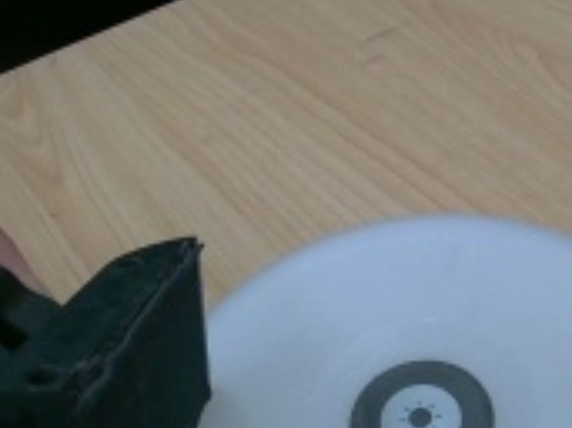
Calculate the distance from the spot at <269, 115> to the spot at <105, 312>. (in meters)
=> 0.308 m
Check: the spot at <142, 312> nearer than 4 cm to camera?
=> No
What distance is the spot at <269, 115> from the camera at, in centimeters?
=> 38.0 cm
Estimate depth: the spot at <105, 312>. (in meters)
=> 0.077 m
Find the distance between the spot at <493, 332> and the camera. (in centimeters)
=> 8.7 cm
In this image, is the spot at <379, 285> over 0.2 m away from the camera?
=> No
